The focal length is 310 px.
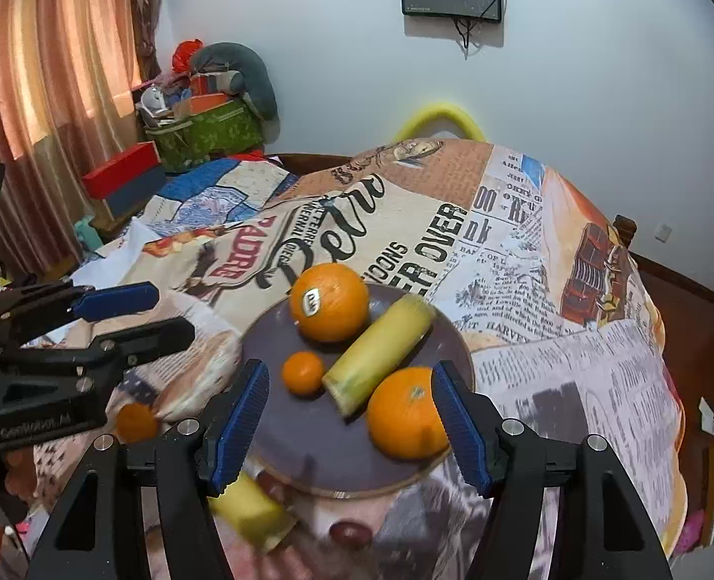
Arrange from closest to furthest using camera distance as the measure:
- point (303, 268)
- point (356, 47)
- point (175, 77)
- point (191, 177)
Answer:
point (303, 268) < point (191, 177) < point (356, 47) < point (175, 77)

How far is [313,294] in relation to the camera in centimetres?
23.6

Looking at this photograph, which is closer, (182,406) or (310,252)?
(182,406)

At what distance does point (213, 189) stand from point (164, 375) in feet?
2.58

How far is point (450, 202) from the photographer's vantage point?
1.433ft

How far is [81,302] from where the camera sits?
122 mm

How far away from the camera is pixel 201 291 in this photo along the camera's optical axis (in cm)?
29.9

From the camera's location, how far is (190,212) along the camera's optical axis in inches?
30.45

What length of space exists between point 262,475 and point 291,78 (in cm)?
165.1

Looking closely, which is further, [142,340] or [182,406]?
[182,406]

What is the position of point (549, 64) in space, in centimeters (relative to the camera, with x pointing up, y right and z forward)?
(89.6, 77.6, 80.1)

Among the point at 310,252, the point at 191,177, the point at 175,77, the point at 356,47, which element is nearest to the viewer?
the point at 310,252

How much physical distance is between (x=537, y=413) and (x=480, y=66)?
130.5cm

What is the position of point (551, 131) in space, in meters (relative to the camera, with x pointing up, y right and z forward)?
(0.671, 0.833, 1.000)

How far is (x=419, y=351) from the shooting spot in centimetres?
24.9

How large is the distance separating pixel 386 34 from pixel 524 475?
4.828 feet

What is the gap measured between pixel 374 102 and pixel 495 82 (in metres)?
0.56

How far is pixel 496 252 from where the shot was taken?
371 millimetres

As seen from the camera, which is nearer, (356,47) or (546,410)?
(546,410)

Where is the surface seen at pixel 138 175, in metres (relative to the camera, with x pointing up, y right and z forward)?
(0.395, -0.746, 0.813)

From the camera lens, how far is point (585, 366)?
0.754 feet

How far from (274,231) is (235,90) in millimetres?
1375

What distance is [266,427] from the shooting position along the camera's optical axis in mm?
205
